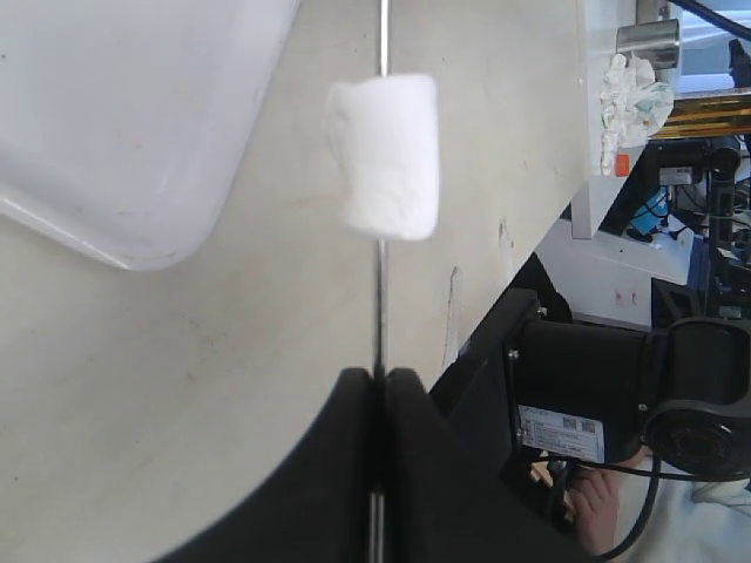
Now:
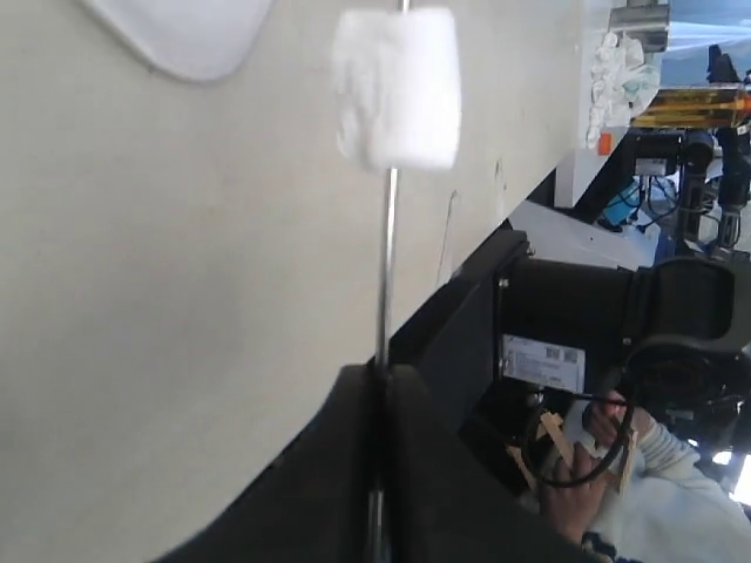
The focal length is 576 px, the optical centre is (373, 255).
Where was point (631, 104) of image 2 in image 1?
[646, 123]
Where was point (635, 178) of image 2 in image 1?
[661, 188]
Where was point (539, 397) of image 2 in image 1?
[562, 463]
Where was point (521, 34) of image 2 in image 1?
[516, 91]
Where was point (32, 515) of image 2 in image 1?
out of view
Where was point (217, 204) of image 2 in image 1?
[196, 373]
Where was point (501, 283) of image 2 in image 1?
[511, 354]
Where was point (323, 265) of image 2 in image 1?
[315, 390]
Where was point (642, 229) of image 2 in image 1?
[674, 235]
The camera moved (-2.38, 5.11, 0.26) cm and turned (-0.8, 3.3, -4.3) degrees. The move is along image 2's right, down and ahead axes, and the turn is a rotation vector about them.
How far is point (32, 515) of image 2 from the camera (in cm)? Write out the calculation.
In image 1: out of view, so can't triangulate
Depth by eye ~ 15.1 cm
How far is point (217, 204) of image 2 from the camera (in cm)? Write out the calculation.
In image 1: (196, 373)
Lens distortion: small
Without the rotation = (196, 373) rotated by (0.8, -3.3, 4.3) degrees = (151, 352)
Disparity in y = 352 - 204 = 148 px
Pixels from centre = 352 - 255 = 97 px
Depth = (focal length * move down - pixels from centre * move ahead) / disparity = (576 * 5.11 - 97 * 0.26) / 148 = (2943.36 - 25.22) / 148 = 2918.14 / 148 = 19.7 cm
